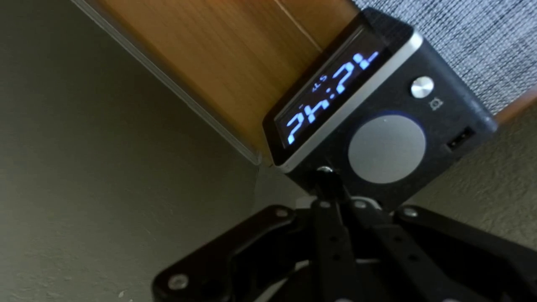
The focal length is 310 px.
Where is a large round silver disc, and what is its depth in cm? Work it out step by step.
Position in the image: (387, 149)
Edges: (350, 164), (424, 134)
Size in pixels = √((424 − 350)² + (164 − 134)²) = 80 px
True size ≈ 3.9 cm
Depth = focal length × true size ÷ size in pixels = 310 × 3.9 ÷ 80 = 15.1 cm
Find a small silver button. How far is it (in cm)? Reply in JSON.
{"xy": [422, 87], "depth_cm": 14.7}
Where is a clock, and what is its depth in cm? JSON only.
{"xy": [402, 113], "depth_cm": 15.4}
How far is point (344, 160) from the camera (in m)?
0.166
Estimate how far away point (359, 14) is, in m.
0.192
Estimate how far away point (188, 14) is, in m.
0.198
